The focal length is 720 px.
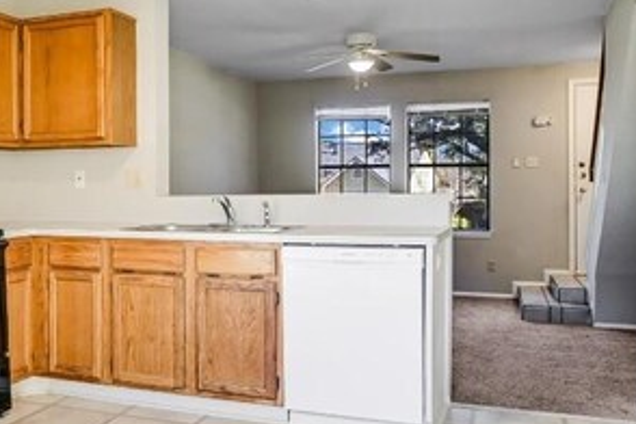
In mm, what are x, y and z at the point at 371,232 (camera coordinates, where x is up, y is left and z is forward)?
(-93, -240, 3588)

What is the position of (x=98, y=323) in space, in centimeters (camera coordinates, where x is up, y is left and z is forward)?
(-59, 116, 374)

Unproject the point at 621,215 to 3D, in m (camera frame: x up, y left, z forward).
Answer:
(-0.01, -2.20, 5.79)

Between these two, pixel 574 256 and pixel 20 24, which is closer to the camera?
pixel 20 24

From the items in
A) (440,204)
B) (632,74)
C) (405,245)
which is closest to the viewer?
(405,245)

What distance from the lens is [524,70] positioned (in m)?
8.25

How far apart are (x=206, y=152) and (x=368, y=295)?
15.7ft

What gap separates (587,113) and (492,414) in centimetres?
509

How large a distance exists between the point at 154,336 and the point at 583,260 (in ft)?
18.6

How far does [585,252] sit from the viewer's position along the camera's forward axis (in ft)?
26.2

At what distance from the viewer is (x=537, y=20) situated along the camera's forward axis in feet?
19.8

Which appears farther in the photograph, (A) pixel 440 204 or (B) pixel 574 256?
(B) pixel 574 256

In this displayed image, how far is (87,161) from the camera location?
14.3 feet

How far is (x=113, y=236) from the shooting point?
3.67 metres

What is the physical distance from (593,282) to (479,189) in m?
2.23

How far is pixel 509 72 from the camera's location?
831 centimetres

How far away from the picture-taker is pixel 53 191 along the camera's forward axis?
443cm

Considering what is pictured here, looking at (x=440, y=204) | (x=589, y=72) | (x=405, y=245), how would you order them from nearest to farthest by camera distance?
(x=405, y=245) < (x=440, y=204) < (x=589, y=72)

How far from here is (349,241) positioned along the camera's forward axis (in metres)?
3.32

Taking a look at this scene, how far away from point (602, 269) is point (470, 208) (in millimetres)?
2333

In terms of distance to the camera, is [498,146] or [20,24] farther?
[498,146]

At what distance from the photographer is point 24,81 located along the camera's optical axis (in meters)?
4.13

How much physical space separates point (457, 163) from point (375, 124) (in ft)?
3.48
